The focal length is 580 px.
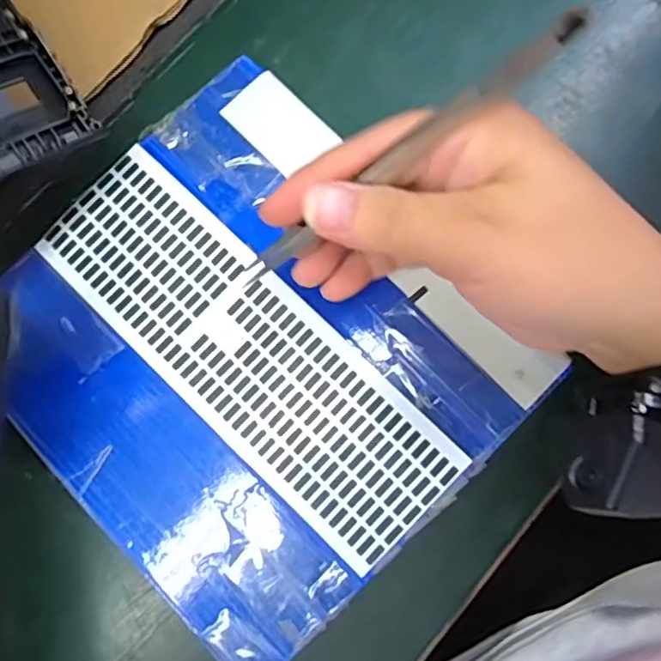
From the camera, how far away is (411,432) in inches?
9.49

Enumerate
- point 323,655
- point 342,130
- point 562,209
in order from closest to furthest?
point 562,209
point 323,655
point 342,130

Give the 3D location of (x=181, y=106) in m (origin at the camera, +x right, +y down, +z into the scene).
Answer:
(-0.069, -0.104, 0.269)

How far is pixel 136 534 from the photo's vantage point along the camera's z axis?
0.793ft

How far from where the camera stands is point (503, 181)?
0.160 m

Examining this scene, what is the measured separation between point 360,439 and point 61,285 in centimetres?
14.8

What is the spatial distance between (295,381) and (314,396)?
0.033ft

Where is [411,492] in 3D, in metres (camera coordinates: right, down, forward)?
(0.033, 0.066, 0.238)

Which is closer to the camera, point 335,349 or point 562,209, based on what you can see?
point 562,209

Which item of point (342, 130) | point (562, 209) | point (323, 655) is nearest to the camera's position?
point (562, 209)

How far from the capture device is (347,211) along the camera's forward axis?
17.3 centimetres

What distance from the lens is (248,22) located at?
0.926 feet

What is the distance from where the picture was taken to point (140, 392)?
0.814ft

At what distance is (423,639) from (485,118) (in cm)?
21.1

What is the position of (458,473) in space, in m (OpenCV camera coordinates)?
(0.053, 0.059, 0.238)

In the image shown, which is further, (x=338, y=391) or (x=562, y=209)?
(x=338, y=391)

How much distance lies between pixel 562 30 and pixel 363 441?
0.161m

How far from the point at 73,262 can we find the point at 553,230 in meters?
0.201

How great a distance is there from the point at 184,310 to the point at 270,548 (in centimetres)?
10.7

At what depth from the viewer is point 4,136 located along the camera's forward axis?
211 millimetres

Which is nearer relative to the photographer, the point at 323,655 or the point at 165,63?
the point at 323,655

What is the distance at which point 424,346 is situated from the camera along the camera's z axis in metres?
0.250

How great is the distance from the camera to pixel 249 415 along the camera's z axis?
0.802 ft
